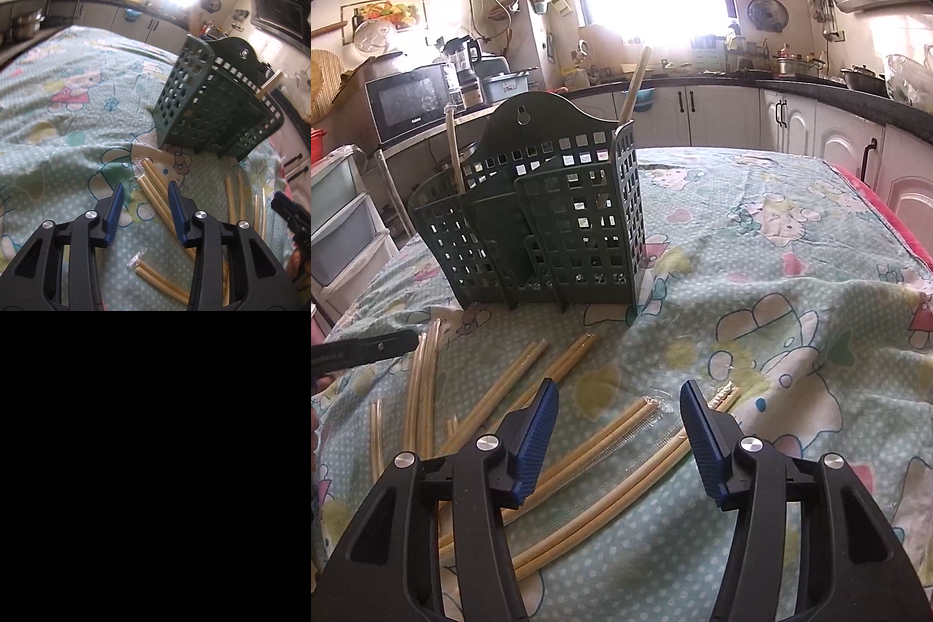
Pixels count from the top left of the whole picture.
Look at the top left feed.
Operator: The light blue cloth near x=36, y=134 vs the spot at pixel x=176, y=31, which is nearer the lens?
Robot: the light blue cloth near x=36, y=134
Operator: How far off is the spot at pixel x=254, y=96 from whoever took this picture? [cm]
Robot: approx. 15.7 centimetres
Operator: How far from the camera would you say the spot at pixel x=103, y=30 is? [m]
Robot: approx. 0.355 metres
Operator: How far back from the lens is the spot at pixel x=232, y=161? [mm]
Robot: approx. 227 millimetres
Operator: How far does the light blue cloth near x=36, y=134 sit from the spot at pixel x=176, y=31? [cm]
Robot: approx. 171.1 centimetres
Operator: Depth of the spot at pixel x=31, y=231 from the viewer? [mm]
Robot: approx. 69 millimetres
